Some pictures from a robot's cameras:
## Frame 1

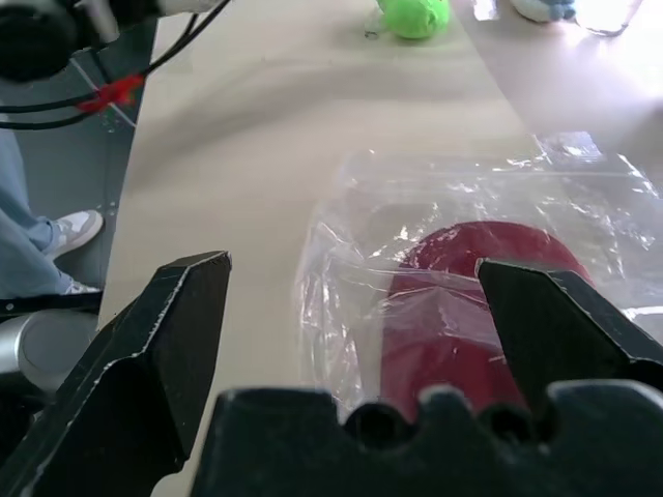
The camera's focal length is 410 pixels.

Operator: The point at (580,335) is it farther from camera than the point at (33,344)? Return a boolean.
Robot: False
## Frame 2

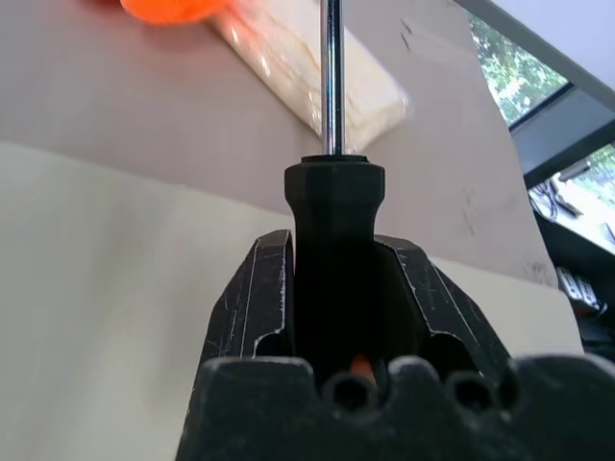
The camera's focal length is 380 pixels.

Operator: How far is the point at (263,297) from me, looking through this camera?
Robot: 2.7 inches.
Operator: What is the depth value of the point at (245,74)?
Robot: 7.3 inches.
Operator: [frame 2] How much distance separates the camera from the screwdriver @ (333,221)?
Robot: 3.4 inches.
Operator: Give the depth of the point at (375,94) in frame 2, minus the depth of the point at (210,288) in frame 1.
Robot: 5.6 inches.
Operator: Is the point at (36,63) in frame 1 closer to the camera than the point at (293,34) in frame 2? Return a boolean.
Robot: False
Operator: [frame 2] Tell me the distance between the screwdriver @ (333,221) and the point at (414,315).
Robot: 1.1 inches.
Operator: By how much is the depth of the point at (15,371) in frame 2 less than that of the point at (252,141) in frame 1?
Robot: 10.3 inches.
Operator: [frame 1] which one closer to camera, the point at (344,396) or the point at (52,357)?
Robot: The point at (344,396).
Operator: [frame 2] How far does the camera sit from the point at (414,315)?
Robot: 2.6 inches.
